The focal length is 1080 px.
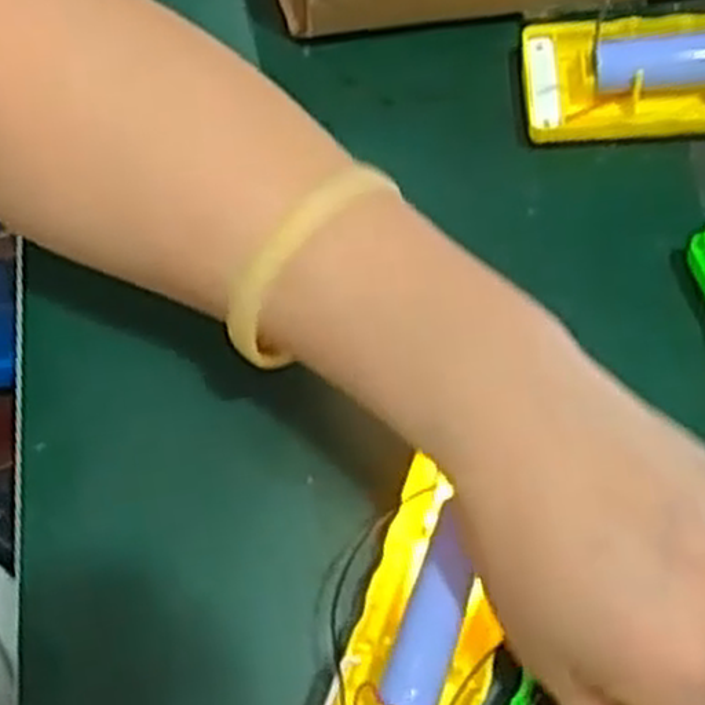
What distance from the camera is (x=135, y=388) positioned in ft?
1.190

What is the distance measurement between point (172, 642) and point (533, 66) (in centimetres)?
23.5

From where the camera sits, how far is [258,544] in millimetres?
342

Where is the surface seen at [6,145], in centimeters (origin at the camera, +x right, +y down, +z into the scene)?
(-9.2, -5.4, 29.5)

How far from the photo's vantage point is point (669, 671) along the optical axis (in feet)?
0.826

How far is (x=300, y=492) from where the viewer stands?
34.9 cm

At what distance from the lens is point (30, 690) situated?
0.329 m

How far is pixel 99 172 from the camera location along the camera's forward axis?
0.960 feet

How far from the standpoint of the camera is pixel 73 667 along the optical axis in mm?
330

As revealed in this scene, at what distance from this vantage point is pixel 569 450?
0.264 metres

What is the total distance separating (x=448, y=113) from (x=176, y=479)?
166mm

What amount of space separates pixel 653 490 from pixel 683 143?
0.583ft

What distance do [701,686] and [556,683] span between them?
4.1cm

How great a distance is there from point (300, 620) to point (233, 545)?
33 millimetres

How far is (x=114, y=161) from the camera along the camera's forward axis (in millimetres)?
291

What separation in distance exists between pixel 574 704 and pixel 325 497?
10.7 centimetres

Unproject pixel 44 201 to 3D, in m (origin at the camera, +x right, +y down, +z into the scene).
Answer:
(-0.084, -0.040, 0.301)

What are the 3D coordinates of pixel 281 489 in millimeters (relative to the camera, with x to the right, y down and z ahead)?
(-23, 45, 350)
